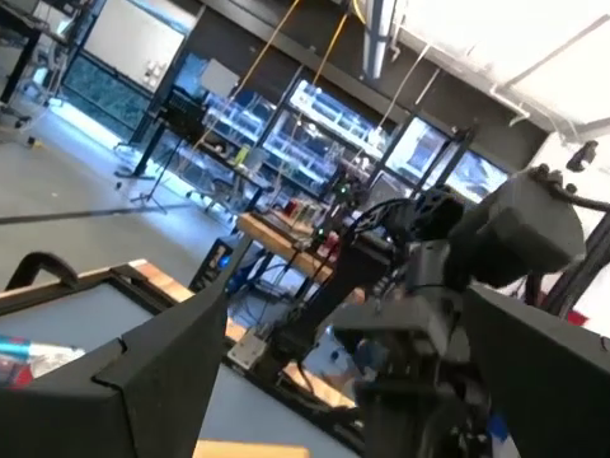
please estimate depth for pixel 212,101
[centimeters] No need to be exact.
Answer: 462 centimeters
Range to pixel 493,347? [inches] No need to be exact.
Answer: 4 inches
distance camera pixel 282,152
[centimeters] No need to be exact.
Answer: 487 centimeters
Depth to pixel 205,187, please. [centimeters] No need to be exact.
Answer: 477 centimeters
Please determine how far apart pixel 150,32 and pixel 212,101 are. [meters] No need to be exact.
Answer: 1.12 meters
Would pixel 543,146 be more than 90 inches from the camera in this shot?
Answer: yes
